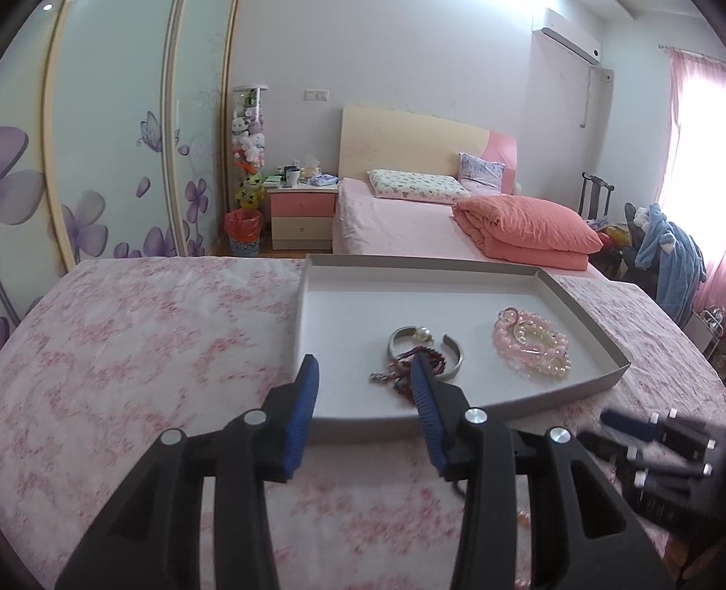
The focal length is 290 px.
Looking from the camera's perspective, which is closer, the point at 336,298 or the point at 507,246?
the point at 336,298

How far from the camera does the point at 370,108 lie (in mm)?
1764

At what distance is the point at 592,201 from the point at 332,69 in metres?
2.415

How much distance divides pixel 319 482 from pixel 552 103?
3059mm

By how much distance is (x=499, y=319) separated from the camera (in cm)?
28.2

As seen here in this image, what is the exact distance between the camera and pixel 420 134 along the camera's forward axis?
74.16 inches

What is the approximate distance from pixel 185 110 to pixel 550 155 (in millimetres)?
2929

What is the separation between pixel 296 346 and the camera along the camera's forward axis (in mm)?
211

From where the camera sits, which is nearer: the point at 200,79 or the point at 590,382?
the point at 590,382

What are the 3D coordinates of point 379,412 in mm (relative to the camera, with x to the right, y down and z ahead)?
(11, 84, 195)

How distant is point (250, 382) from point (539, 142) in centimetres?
288.2

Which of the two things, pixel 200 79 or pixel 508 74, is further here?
pixel 508 74

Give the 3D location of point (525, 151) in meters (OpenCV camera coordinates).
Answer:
(1.460, -1.284, 2.071)

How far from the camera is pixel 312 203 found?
1.812m

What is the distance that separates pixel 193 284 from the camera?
0.997ft

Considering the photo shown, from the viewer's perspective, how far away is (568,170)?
85.85 inches

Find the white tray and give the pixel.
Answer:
(574, 309)

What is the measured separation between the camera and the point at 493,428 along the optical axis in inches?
2.66
